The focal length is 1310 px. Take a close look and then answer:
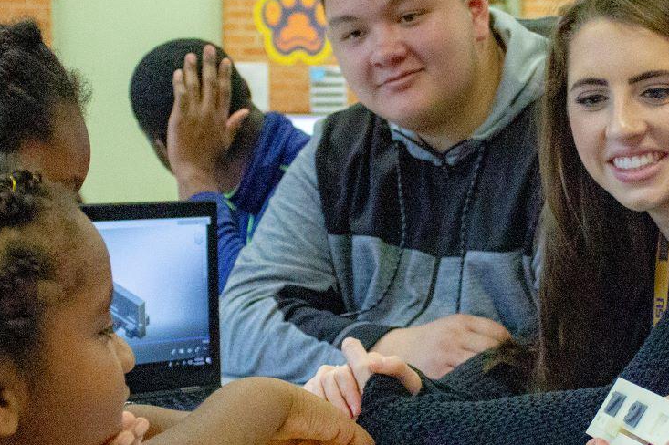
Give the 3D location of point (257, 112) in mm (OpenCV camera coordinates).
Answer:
(-192, -278, 3345)

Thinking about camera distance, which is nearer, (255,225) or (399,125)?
(399,125)

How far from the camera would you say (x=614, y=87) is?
1920mm

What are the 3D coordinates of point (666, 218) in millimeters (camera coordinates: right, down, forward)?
(506, -6, 1970)

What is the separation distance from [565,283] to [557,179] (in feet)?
0.55

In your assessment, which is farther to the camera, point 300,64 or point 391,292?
point 300,64

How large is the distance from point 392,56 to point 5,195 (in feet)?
5.03

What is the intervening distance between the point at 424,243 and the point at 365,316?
0.60 feet

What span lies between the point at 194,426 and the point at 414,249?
45.9 inches

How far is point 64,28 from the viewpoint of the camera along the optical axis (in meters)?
7.37

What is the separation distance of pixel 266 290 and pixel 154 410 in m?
0.98

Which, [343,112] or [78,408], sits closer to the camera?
[78,408]

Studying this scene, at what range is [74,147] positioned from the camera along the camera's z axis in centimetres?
179

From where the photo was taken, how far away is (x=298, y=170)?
8.94 ft

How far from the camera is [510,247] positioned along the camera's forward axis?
241cm

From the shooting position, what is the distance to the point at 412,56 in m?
2.53

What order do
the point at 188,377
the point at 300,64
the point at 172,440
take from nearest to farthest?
the point at 172,440 → the point at 188,377 → the point at 300,64

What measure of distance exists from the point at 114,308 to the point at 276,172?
1169 mm

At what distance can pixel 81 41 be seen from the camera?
7.40m

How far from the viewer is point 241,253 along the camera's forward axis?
9.07ft

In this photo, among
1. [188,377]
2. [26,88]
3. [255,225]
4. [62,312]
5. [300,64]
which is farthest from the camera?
[300,64]

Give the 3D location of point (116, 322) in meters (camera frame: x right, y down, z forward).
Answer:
(-0.35, 0.16, 2.14)

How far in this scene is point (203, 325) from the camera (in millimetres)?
2228
